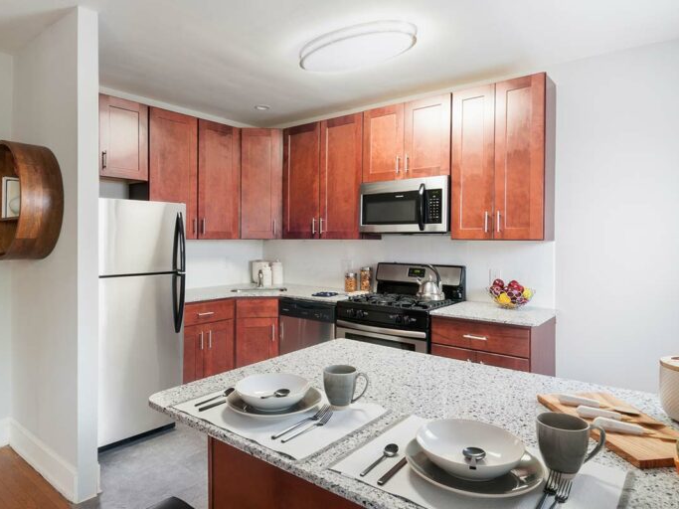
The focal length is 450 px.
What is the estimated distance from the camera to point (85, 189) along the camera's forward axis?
7.73 ft

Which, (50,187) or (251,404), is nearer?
(251,404)

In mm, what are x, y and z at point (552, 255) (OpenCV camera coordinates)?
(1440, 10, 3053)

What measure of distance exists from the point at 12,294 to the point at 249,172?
1994 millimetres

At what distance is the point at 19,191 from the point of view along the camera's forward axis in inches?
97.7

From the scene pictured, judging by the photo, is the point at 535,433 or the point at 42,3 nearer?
the point at 535,433

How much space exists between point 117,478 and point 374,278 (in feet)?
7.59

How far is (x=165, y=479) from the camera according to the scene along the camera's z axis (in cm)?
253

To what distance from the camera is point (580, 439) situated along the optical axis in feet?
2.56

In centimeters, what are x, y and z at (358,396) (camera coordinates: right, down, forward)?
(5, 40, 129)

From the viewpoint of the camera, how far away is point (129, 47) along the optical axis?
2762 mm

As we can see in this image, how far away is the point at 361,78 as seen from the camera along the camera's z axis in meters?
3.27

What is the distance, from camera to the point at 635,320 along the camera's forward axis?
2.75m

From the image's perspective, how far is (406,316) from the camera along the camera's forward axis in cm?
304

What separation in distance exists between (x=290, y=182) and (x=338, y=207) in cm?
62

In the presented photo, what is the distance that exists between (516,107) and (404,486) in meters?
2.64

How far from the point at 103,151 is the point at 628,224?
3.50 metres

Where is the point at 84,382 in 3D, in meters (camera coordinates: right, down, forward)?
(-1.31, 0.66, 2.35)

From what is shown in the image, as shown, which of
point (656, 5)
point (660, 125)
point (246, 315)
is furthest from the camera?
point (246, 315)

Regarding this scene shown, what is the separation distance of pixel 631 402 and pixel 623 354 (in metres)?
1.80

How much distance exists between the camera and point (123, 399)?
2.88 metres

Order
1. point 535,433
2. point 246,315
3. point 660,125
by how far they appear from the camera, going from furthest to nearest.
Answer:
1. point 246,315
2. point 660,125
3. point 535,433

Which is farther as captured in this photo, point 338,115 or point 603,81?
point 338,115
